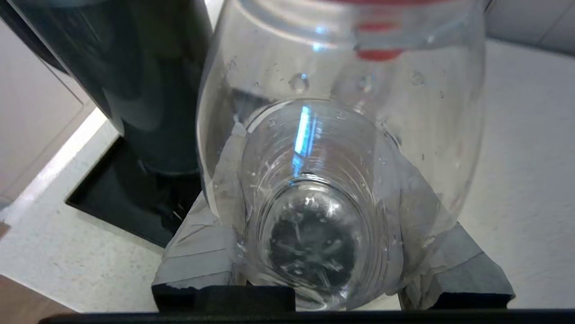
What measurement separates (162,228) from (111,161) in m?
0.12

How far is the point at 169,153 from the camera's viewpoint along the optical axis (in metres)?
0.31

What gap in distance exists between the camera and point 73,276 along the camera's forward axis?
0.30 meters

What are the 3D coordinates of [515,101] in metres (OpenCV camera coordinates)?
(0.341, -0.093, 0.434)

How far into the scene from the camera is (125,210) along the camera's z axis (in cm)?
33.7

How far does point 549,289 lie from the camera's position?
0.32 metres

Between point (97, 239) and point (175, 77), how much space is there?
0.21 meters

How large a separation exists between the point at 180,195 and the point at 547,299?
426 mm

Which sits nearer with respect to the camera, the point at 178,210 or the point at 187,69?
the point at 187,69

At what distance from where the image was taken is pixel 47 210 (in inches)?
13.05

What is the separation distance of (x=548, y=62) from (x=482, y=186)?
263 mm

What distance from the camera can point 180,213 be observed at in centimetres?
33.7

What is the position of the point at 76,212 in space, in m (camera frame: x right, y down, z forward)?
(-0.246, 0.056, 0.332)

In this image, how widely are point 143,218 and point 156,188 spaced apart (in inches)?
1.50

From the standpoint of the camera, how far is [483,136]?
0.41 meters

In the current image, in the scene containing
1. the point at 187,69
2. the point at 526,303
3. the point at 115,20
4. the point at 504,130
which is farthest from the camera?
the point at 504,130

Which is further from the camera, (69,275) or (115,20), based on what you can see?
(69,275)

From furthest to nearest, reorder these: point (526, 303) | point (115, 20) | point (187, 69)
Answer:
point (526, 303) → point (187, 69) → point (115, 20)

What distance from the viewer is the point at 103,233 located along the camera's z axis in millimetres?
323

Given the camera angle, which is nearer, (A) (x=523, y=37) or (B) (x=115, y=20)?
(B) (x=115, y=20)

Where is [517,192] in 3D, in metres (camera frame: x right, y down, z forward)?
(0.293, 0.038, 0.370)

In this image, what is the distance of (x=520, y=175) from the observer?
382 mm

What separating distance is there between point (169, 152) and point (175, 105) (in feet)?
0.23
